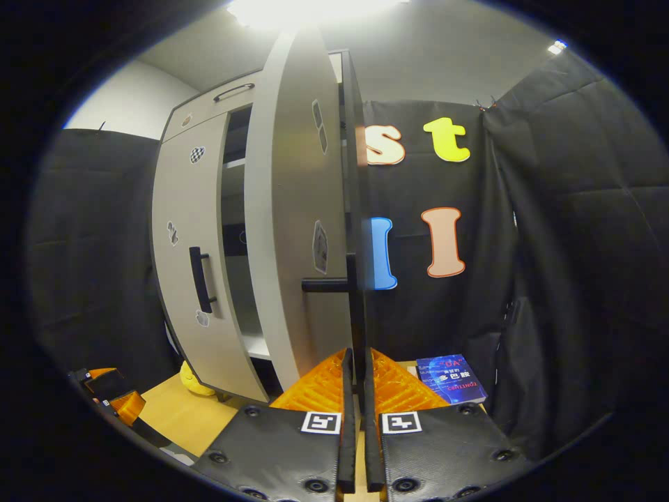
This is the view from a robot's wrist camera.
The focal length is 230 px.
Give the depth of the point at 466,323 relative to the camera.
about 78 cm
What's the depth to the point at 189,291?
about 39 cm
camera to the point at 217,306 distance pls
about 39 cm
Depth to the point at 511,125, please.
about 51 cm
